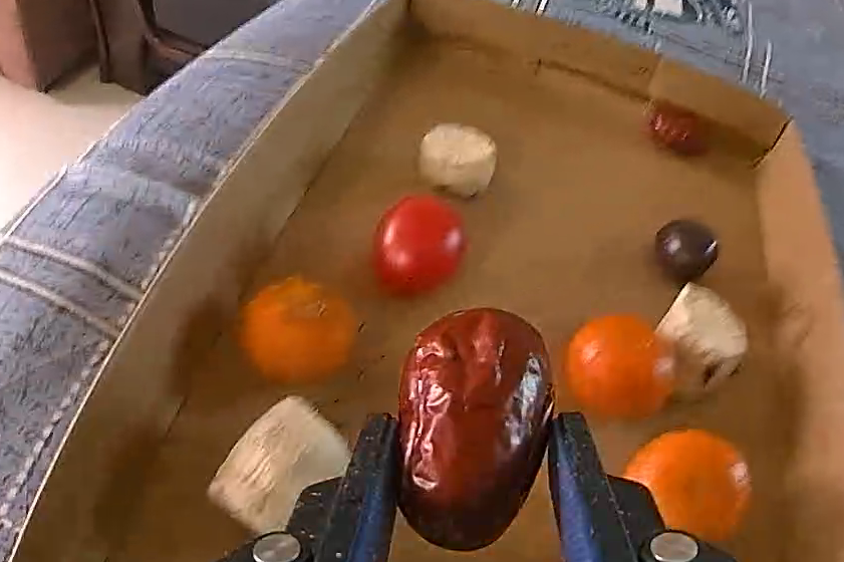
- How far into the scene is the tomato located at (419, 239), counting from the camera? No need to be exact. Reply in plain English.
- The camera sees the tomato located at (419, 239) at a depth of 7 inches.
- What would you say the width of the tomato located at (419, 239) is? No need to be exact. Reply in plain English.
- For the tomato located at (419, 239), the width is 1 inch.
